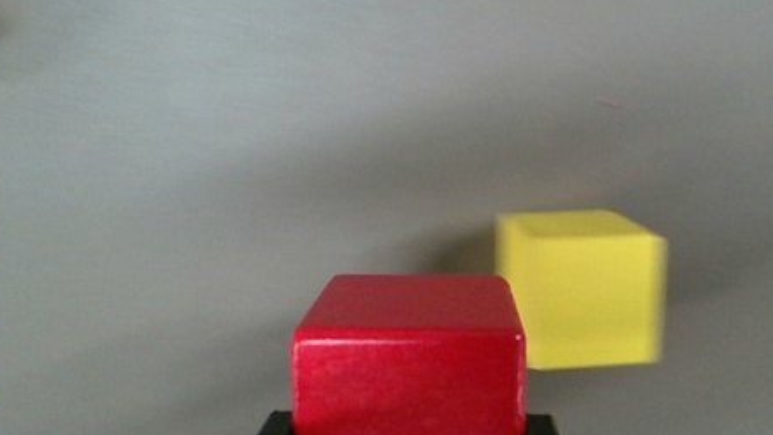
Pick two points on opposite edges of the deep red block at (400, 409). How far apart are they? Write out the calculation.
Real span ≈ 5.1 cm
Edges: (292, 409), (525, 409)
Span in pixels = 525 - 292 = 233 px
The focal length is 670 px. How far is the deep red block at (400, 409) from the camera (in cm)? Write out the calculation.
Depth = focal length * real span / span in pixels = 670 * 5.1 / 233 = 14.7 cm
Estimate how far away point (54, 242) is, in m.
0.26
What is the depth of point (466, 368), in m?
0.15
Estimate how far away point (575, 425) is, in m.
0.31
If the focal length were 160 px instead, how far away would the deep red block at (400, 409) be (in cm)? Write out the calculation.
Depth = focal length * real span / span in pixels = 160 * 5.1 / 233 = 3.5 cm
